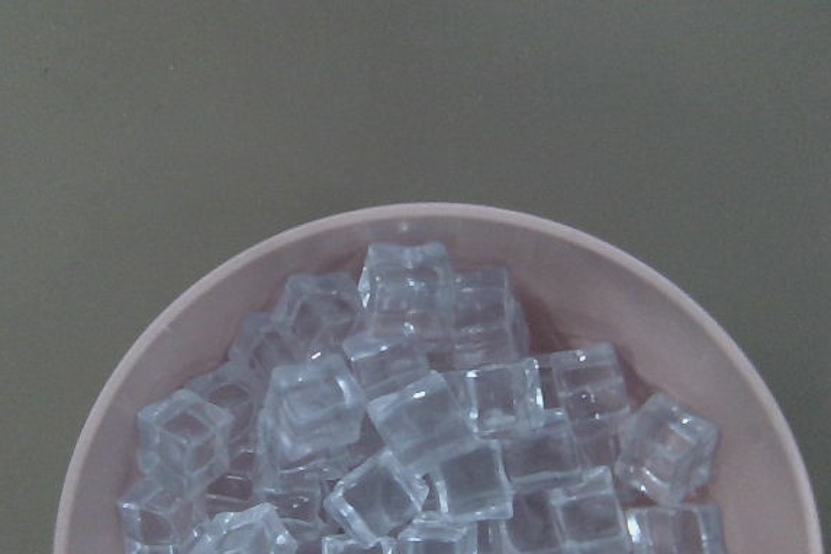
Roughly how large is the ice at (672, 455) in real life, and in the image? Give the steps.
Actual size ≈ 2.8 cm
Endpoints: (628, 428), (709, 477)
Apparent size = √((709 − 628)² + (477 − 428)²) = 95 px
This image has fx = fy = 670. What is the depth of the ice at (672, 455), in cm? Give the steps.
Distance = focal length × actual size / apparent size = 670 × 2.8 / 95 = 19.7 cm
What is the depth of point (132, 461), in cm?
19.5
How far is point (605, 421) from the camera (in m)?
0.213
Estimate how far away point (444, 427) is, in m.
0.210
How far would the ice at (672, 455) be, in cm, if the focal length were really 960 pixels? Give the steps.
Distance = focal length × actual size / apparent size = 960 × 2.8 / 95 = 28.3 cm
